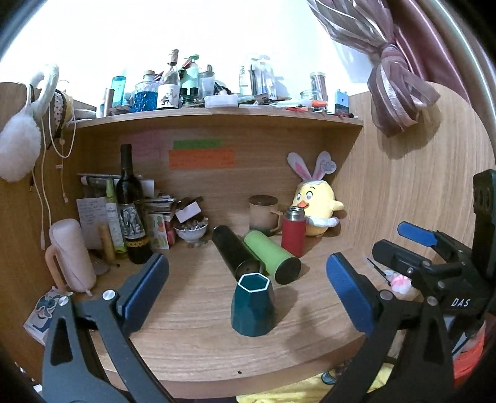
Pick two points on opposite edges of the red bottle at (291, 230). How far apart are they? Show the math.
Physical size ≈ 5.8 cm
Opposite edges: (282, 230), (305, 232)
Apparent size = √((305 - 282)² + (232 - 230)²) = 23 px
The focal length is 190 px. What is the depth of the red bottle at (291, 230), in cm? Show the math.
Depth = focal length × physical size / apparent size = 190 × 5.8 / 23 = 47.9 cm
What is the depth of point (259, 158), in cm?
62.1
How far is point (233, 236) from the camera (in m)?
0.474
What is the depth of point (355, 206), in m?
0.500
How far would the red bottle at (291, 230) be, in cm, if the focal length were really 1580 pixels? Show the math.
Depth = focal length × physical size / apparent size = 1580 × 5.8 / 23 = 398.4 cm
